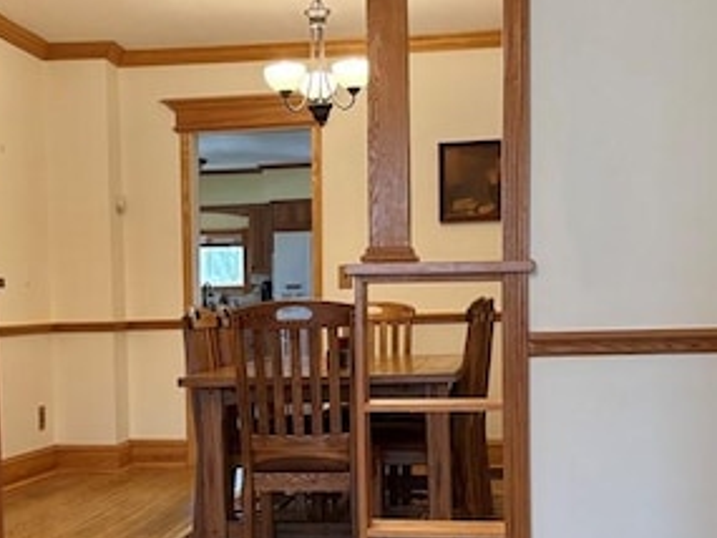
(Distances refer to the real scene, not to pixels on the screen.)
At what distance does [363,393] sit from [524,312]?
0.43m

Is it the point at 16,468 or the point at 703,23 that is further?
the point at 16,468

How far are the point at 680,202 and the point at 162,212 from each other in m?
4.61

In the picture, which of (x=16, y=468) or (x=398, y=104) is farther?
(x=16, y=468)

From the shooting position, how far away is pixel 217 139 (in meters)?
9.26

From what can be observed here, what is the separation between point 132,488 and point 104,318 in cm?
121

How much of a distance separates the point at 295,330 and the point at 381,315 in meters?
1.70

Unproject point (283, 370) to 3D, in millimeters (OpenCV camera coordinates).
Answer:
(-254, 341, 3653)

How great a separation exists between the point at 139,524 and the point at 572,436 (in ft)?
9.04

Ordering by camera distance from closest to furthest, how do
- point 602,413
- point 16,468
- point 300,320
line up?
point 602,413 < point 300,320 < point 16,468

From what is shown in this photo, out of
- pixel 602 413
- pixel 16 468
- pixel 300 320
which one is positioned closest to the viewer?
pixel 602 413

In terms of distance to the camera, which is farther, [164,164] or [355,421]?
[164,164]

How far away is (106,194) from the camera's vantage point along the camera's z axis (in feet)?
21.6

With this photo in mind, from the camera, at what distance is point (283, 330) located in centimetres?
356

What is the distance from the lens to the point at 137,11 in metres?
5.89

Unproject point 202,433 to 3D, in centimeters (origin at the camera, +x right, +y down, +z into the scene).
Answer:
(-60, 63, 412)

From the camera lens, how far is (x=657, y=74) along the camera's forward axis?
265 cm

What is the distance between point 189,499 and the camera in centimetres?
549

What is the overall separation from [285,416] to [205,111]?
3522mm

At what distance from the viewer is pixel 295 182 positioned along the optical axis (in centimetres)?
1110

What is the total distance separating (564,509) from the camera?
264cm

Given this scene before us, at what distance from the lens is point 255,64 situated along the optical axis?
680 cm

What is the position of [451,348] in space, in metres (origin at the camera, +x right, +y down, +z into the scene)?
(0.54, 0.47, 6.55)
